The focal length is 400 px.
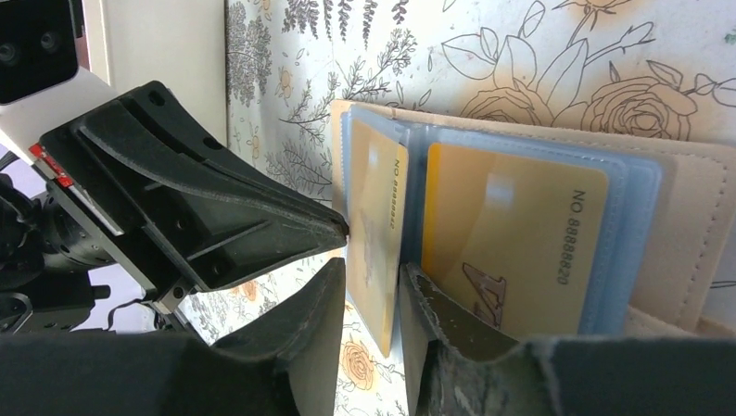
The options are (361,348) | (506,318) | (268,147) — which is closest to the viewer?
(506,318)

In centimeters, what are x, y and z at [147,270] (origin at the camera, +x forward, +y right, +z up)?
(19.6, -10.8, -3.1)

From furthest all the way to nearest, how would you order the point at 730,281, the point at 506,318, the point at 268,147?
the point at 268,147
the point at 506,318
the point at 730,281

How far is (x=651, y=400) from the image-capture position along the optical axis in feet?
0.096

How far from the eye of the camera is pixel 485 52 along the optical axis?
135 millimetres

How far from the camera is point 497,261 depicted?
0.119 meters

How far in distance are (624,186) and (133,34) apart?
29.4 cm

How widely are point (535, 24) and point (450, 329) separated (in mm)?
96

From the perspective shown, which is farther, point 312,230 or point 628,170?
point 312,230

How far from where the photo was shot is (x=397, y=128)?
5.48 inches

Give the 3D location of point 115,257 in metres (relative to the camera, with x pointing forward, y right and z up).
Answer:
(0.191, -0.121, -0.023)

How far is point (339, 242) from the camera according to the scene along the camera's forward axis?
18.6cm

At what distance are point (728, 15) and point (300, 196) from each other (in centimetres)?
15.5

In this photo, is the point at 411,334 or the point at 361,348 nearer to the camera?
the point at 411,334

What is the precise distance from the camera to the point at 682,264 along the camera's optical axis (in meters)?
0.097

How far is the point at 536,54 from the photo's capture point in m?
0.121

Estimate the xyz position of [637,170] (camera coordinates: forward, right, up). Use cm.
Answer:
(9.3, 6.3, 0.9)

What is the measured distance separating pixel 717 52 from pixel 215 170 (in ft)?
0.592

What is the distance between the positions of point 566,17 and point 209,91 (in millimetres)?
263

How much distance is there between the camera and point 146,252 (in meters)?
0.199

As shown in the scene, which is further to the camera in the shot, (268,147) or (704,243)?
(268,147)

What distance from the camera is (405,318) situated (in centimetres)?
12.1

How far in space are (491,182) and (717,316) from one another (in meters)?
0.062
